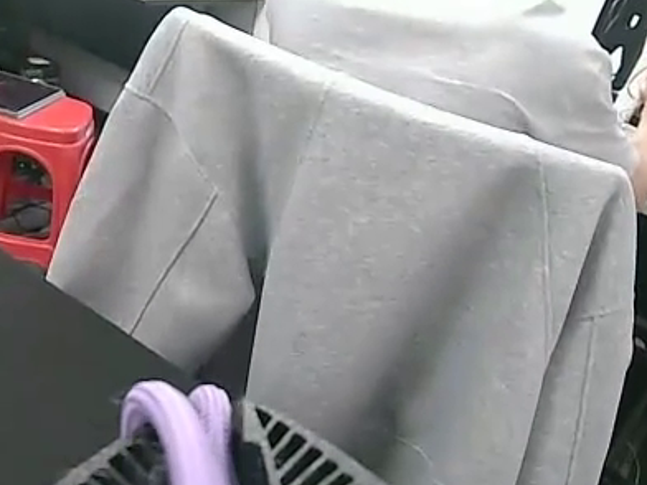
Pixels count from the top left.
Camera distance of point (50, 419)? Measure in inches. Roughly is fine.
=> It's 20 inches away.
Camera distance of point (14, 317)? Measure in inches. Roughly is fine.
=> It's 23 inches away.
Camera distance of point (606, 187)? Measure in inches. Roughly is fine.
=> It's 22 inches away.
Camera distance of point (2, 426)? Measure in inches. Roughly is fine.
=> It's 19 inches away.
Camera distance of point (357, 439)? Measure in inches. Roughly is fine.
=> It's 26 inches away.
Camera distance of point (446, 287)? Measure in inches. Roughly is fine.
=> It's 24 inches away.
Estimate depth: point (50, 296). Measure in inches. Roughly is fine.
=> It's 25 inches away.
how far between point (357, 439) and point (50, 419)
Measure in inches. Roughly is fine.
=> Just about 11 inches.
